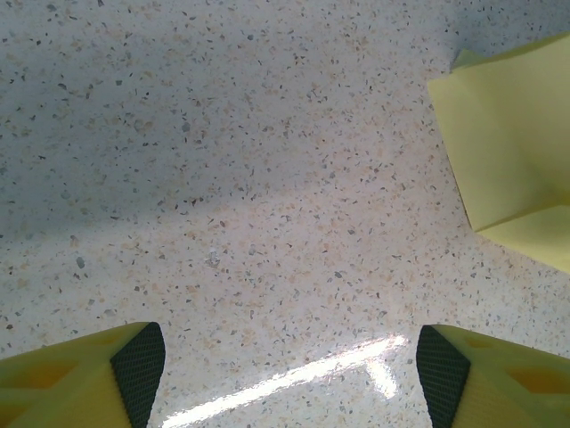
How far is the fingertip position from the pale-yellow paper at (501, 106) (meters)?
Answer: 0.219
